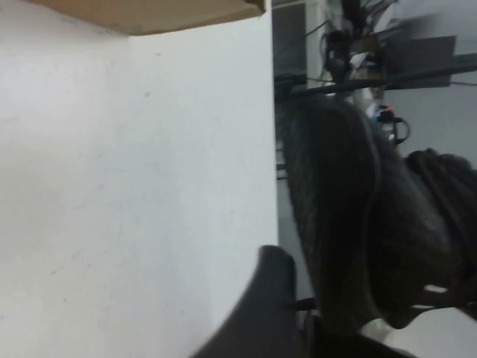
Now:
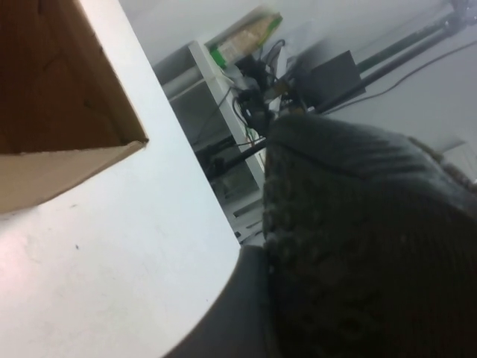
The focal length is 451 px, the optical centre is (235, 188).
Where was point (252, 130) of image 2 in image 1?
[327, 73]
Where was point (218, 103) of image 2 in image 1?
[308, 32]
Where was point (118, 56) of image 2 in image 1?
out of view
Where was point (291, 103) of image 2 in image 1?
[372, 66]
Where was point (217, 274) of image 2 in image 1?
[250, 186]
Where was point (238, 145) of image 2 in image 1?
[309, 78]
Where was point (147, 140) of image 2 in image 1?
[263, 11]
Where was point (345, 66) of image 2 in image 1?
[443, 50]
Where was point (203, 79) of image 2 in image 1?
[304, 1]
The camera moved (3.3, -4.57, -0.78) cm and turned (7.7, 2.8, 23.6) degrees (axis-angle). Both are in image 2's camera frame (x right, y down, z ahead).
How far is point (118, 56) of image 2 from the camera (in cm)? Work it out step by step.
Match in image 1: out of view, so can't triangulate
Depth by eye ≈ 74.0 cm
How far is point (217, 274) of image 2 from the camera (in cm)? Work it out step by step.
Match in image 1: (250, 186)
Lens distortion: small
Corrected for the turn = (250, 186) rotated by (-7.7, -2.8, -23.6) degrees = (239, 244)
Parallax in y = 244 − 274 = -30 px
Pixels from centre = 244 − 188 = 56 px
Depth = (focal length × move down − pixels from centre × move ahead) ÷ parallax = (451 × (-4.57) − 56 × (-0.78)) ÷ (-30) = (-2061.07 − (-43.68)) ÷ (-30) = -2017.39 ÷ (-30) = 67.2 cm
